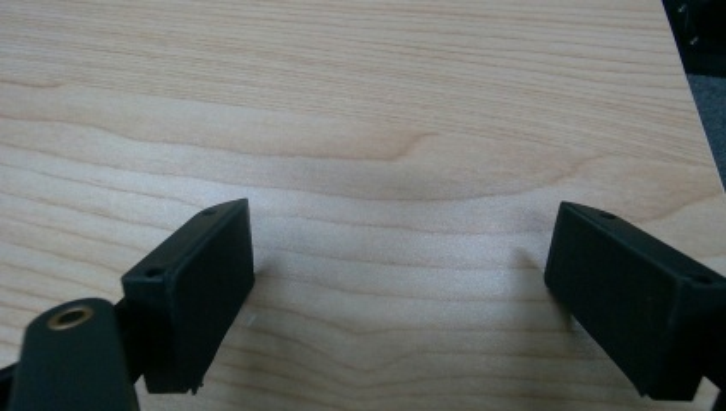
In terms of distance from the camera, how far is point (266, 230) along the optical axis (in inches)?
4.28

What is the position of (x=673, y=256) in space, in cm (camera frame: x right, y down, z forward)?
(5.4, 0.9, 6.4)

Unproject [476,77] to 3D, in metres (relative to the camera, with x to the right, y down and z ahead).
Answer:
(0.042, -0.047, 0.137)

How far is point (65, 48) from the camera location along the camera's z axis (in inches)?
5.68

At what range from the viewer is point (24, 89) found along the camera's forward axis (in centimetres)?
13.4

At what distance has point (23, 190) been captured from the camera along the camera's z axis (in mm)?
115

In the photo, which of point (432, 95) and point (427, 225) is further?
point (432, 95)

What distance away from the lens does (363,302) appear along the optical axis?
0.326ft

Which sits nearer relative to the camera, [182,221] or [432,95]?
[182,221]

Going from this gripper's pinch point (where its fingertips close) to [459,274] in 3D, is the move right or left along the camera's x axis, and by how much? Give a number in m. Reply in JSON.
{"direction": "right", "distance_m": 0.018}

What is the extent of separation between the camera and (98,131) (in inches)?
4.95

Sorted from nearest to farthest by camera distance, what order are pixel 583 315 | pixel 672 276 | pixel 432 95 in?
1. pixel 672 276
2. pixel 583 315
3. pixel 432 95

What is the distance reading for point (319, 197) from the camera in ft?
0.373

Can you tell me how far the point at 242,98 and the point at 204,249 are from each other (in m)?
0.080

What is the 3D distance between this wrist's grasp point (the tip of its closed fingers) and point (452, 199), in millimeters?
21

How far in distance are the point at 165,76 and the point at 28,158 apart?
0.051 metres

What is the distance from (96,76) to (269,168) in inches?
3.17

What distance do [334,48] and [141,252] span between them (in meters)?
0.099

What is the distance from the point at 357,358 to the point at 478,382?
0.030 metres

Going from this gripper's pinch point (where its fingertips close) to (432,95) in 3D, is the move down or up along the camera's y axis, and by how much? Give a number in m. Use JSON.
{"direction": "up", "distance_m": 0.046}

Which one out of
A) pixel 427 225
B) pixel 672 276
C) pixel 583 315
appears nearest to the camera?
pixel 672 276

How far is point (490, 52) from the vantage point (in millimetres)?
143

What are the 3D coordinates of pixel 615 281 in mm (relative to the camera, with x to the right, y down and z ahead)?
(48, 14, 70)

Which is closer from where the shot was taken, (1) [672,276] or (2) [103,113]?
(1) [672,276]

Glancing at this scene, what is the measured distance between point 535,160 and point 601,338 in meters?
0.063

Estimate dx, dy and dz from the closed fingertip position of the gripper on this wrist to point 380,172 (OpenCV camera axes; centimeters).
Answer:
(-0.3, -1.7, 0.6)

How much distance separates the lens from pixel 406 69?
0.456 ft
